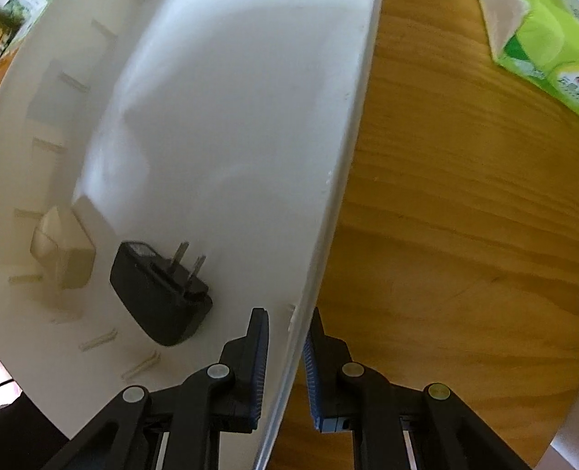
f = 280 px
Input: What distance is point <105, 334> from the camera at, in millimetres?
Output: 147 mm
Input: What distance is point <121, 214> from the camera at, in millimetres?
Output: 161 mm
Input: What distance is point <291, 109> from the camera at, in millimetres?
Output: 139 mm
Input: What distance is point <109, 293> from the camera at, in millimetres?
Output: 150 mm
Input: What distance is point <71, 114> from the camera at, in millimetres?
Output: 161 mm
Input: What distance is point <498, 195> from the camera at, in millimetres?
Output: 112 mm
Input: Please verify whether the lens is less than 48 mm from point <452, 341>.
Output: no
